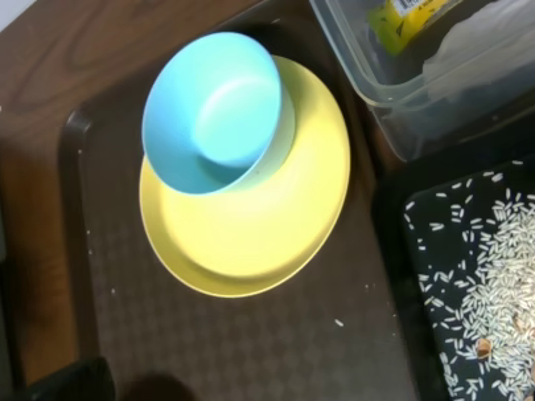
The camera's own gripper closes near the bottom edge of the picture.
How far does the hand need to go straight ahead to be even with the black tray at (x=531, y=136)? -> Around 189 millimeters
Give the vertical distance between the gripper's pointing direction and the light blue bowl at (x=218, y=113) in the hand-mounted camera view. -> Up by 17 millimeters
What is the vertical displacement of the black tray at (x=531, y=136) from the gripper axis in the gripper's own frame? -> Up by 19 millimeters
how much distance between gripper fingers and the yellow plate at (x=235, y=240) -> Around 248 millimeters
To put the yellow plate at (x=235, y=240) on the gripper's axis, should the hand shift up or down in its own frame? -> Down
